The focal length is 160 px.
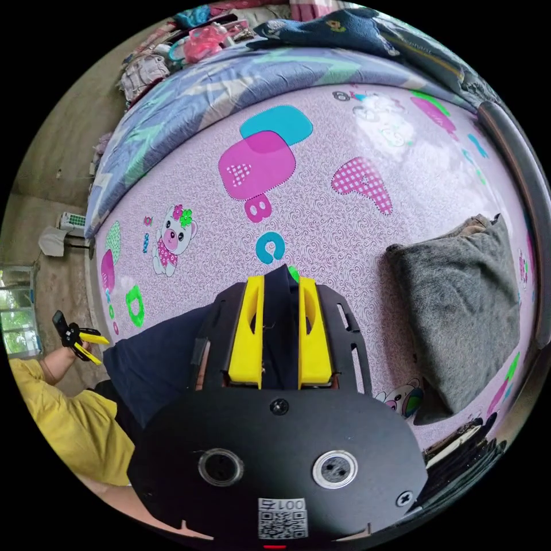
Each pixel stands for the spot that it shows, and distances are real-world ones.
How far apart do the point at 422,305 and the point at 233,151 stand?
17.06 inches

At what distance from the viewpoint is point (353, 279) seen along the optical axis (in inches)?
9.17

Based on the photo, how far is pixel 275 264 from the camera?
258mm

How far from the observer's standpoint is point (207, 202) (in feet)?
0.934

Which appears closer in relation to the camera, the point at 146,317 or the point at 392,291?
the point at 392,291

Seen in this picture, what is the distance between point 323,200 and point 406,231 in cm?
14.7

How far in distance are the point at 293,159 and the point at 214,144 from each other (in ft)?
0.677

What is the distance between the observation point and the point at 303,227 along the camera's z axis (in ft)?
0.813

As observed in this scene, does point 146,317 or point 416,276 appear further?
point 146,317

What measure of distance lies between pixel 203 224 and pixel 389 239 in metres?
0.333

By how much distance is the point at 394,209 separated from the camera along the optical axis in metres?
0.212

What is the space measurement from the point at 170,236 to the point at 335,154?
1.227 feet

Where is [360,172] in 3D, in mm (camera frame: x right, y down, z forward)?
(144, -192, 221)

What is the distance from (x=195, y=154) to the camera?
0.961 feet

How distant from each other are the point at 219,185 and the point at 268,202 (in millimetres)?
118

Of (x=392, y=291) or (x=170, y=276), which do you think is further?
(x=170, y=276)

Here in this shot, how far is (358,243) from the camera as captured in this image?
0.753 ft

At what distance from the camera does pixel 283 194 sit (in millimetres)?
253

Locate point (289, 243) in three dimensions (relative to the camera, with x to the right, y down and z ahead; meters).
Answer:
(0.018, -0.063, 0.254)

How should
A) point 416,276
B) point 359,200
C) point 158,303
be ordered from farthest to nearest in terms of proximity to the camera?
point 158,303 → point 359,200 → point 416,276

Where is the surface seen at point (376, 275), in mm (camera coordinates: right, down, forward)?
(153, -12, 224)

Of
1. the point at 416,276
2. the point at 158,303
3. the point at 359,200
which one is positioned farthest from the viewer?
the point at 158,303

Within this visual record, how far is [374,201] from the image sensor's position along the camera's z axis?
0.719ft
